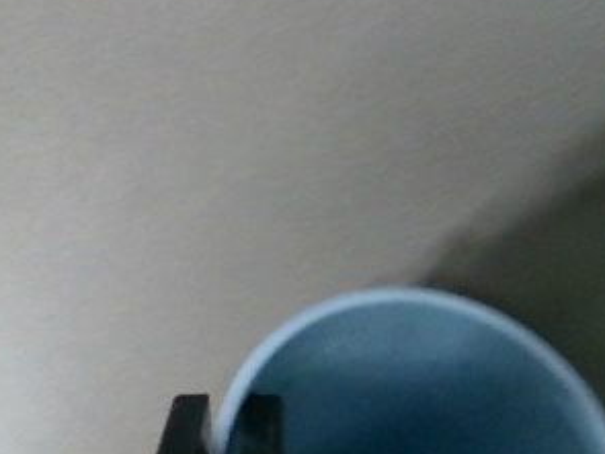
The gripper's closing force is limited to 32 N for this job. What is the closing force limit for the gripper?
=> The closing force limit is 32 N.
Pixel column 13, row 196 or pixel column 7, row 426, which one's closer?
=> pixel column 13, row 196
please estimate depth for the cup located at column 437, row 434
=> approximately 19.2 centimeters
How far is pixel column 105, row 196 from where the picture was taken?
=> approximately 22.8 centimeters
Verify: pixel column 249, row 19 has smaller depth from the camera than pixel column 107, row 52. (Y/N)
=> Y
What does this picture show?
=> A blurry close-up shows a round, open blue container, like a cup or bowl, on a plain grey surface, with a dark gripper at its rim.
